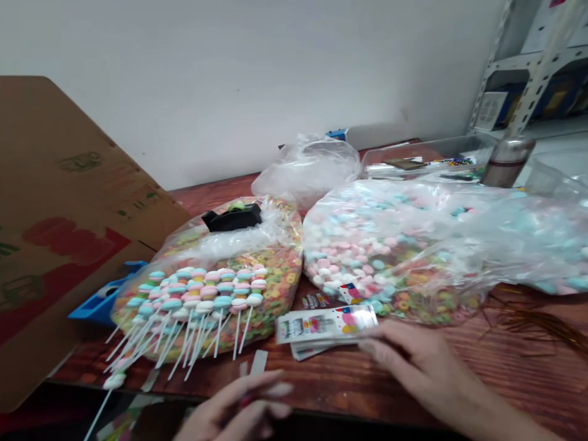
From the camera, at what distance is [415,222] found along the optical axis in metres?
0.381

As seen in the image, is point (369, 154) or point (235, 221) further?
point (369, 154)

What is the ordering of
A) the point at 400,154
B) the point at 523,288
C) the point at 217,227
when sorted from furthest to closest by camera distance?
the point at 400,154 > the point at 217,227 > the point at 523,288

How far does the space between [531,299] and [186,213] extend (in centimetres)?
104.0

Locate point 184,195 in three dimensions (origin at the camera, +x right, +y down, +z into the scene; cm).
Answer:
(-67.8, -21.0, 125.5)

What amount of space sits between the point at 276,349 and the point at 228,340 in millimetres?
89

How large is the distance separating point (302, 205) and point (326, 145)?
0.789 feet

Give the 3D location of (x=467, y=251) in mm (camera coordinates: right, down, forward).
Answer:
(303, 71, 315)

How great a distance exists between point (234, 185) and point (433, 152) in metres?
0.966

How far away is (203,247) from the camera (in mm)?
474

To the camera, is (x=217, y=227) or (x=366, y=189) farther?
(x=217, y=227)

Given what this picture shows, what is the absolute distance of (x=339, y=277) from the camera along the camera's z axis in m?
0.383

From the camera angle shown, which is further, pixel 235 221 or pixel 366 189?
pixel 235 221

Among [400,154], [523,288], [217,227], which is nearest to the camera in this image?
[523,288]

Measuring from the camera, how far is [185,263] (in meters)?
0.488

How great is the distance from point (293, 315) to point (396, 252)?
0.853 ft

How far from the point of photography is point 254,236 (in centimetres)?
47.3

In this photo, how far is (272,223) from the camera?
478 millimetres

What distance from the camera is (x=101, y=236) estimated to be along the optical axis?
564 millimetres

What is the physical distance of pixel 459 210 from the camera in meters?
0.384

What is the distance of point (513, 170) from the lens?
1.321ft

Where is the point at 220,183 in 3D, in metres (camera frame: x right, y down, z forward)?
(-0.433, -0.287, 1.173)

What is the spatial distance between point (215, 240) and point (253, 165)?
36.57 inches
